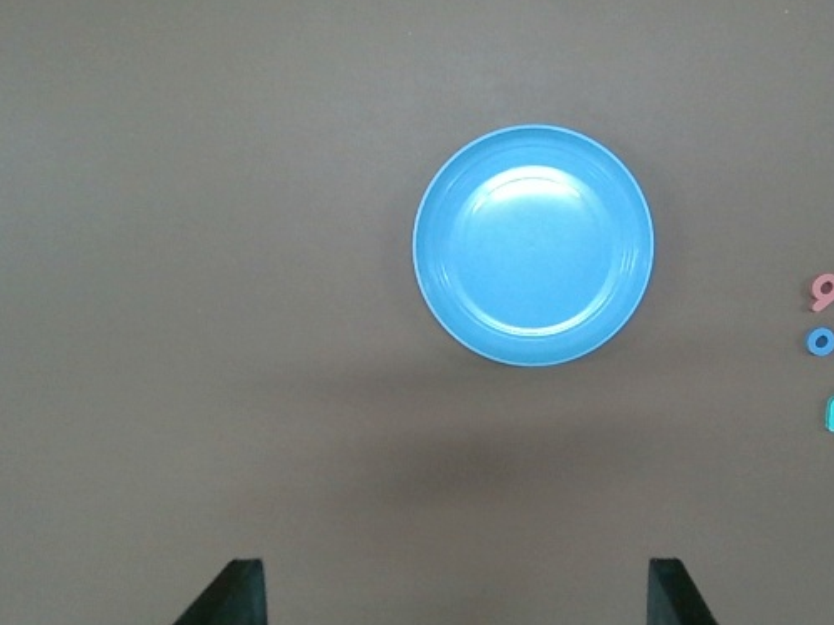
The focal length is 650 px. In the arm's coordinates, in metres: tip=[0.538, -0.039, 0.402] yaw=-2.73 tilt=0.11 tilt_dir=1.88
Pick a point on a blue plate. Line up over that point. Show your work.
Blue plate: pixel (533, 233)
Spot straight below the gripper: (493, 308)
Offset right in the image ~ 0.035 m
Offset up in the image ~ 0.063 m
Image right, in the arm's axes = (cos(yaw), sin(yaw)) = (cos(-2.73), sin(-2.73)) = (-0.916, -0.400)
Image up, in the arm's axes = (-sin(yaw), cos(yaw)) = (0.400, -0.916)
Move = offset right * image right + offset up * image up = 0.035 * (-0.916, -0.400) + 0.063 * (0.400, -0.916) = (-0.007, -0.072) m
New position = tip + move = (0.538, -0.039) + (-0.007, -0.072) = (0.531, -0.111) m
Length of the move = sqrt((-0.007)**2 + (-0.072)**2) = 0.072 m
Lined up to begin with (within 0.02 m)? 0.072 >= 0.02, so no
